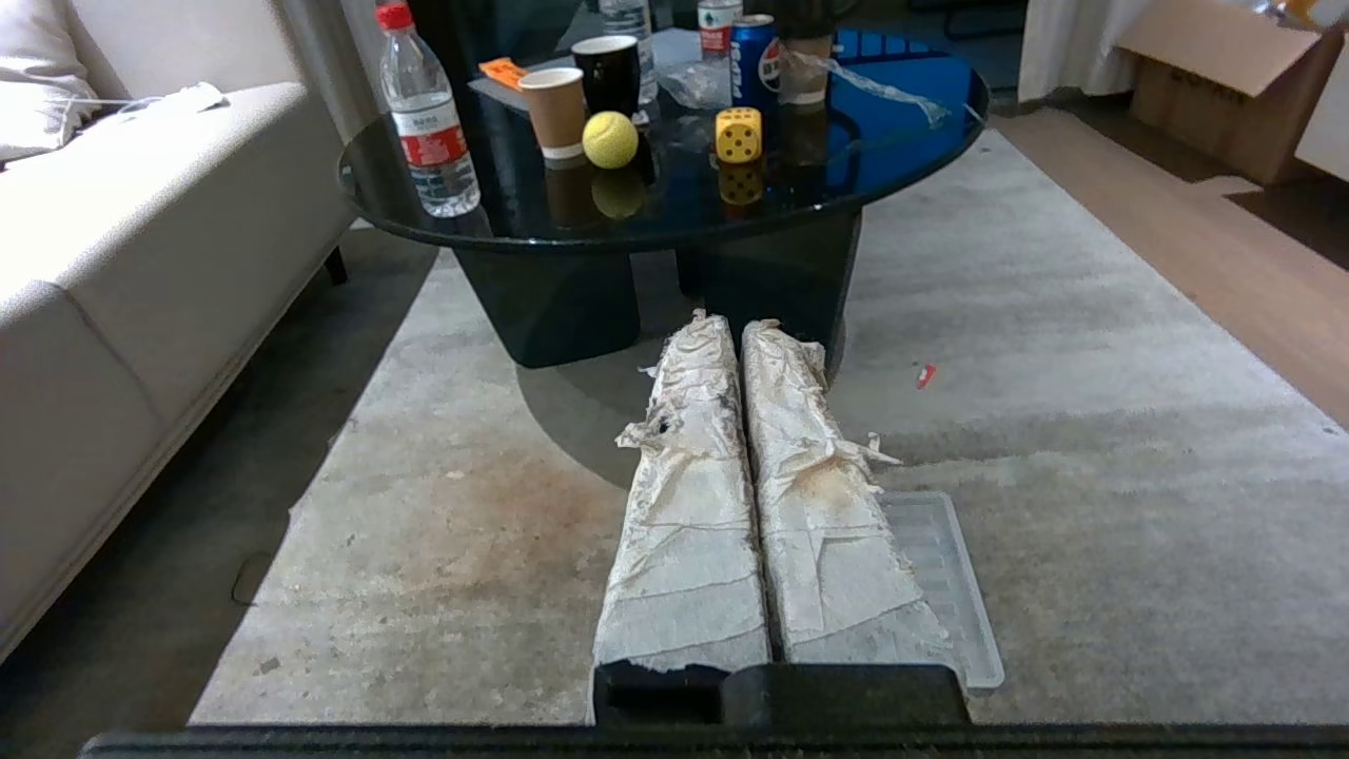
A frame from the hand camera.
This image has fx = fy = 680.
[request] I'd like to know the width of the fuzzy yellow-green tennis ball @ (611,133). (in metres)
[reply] 0.064 metres
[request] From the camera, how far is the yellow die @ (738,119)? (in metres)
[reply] 0.768 metres
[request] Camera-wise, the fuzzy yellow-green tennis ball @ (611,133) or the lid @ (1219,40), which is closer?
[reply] the fuzzy yellow-green tennis ball
